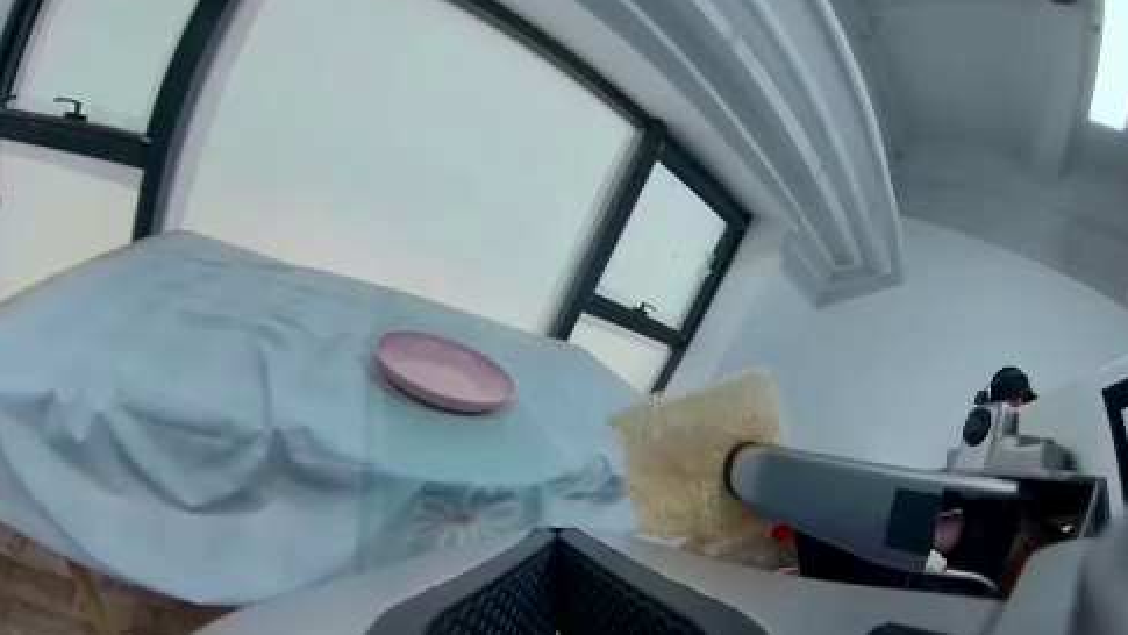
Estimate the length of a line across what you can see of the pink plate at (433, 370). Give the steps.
True size: about 24.2 cm
Opposite edges: (377, 352), (511, 397)
Size in pixels = sqrt((511 - 377)^2 + (397 - 352)^2) = 141 px
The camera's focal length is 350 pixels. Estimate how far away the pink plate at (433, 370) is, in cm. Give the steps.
Distance = focal length * true size / size in pixels = 350 * 24.2 / 141 = 60.1 cm
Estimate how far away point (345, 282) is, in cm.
85.0
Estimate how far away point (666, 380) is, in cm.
208.1
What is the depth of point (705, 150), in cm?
141.2
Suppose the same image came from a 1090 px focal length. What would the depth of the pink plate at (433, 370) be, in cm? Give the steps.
Distance = focal length * true size / size in pixels = 1090 * 24.2 / 141 = 187.1 cm
